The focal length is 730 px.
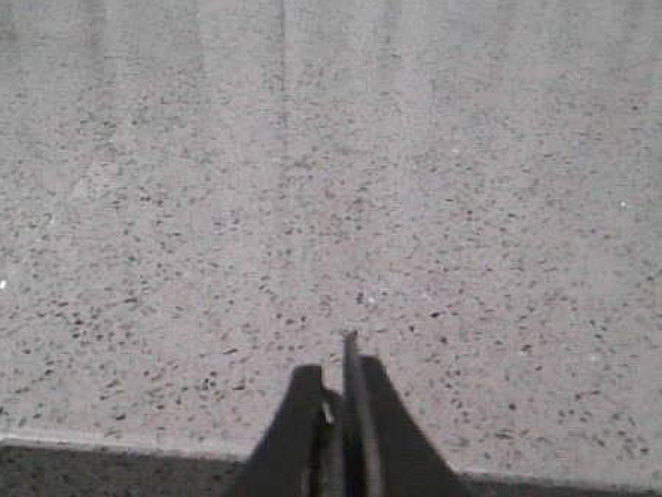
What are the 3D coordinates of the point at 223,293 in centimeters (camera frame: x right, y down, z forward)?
(-3.4, 1.4, 23.2)

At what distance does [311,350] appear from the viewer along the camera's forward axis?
0.696 ft

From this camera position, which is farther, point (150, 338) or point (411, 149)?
point (411, 149)

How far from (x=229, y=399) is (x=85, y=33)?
0.30 metres

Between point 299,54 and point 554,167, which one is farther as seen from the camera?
point 299,54

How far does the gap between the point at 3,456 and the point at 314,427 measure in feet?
0.41

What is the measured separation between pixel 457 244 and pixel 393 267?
2.7 cm

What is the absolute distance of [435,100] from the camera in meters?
0.36

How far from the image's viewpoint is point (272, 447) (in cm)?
8.8

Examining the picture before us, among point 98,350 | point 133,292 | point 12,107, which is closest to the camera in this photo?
point 98,350

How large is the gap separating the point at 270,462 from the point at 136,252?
0.17 meters

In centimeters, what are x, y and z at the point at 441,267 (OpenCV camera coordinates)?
(3.7, 0.6, 24.6)

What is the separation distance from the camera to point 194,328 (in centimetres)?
21.8

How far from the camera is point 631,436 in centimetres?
19.0

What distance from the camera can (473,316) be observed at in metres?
0.23

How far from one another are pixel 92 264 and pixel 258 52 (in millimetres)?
200

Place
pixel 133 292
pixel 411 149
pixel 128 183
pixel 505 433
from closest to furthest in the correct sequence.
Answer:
1. pixel 505 433
2. pixel 133 292
3. pixel 128 183
4. pixel 411 149

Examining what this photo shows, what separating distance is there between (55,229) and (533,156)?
0.630ft

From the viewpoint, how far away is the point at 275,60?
392mm

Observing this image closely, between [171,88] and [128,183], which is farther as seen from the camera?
[171,88]

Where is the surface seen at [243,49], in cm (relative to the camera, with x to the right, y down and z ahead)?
(-4.9, -11.1, 40.4)

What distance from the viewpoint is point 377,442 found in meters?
0.09

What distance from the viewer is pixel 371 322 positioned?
0.22 metres
